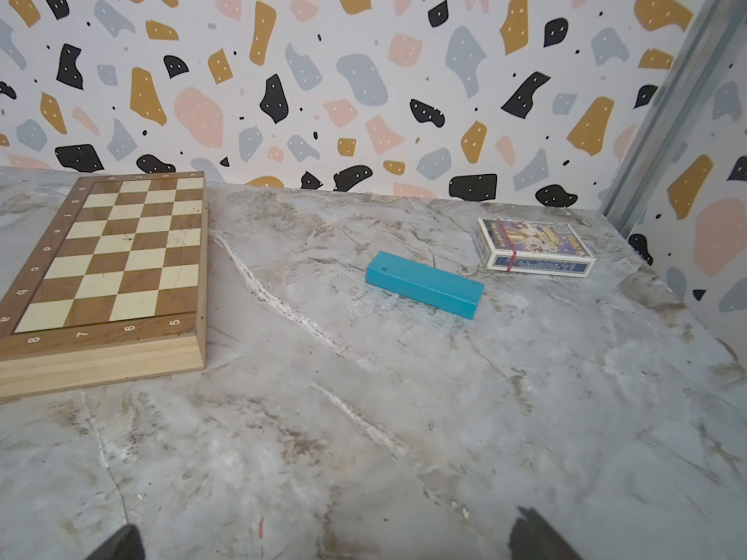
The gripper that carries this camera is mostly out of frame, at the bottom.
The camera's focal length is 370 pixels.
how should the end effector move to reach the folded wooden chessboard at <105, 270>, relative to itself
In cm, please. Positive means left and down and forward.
15.8, -0.7, 18.6

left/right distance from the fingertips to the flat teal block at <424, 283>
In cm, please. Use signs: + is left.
-7.2

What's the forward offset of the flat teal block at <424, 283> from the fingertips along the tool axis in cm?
21.4

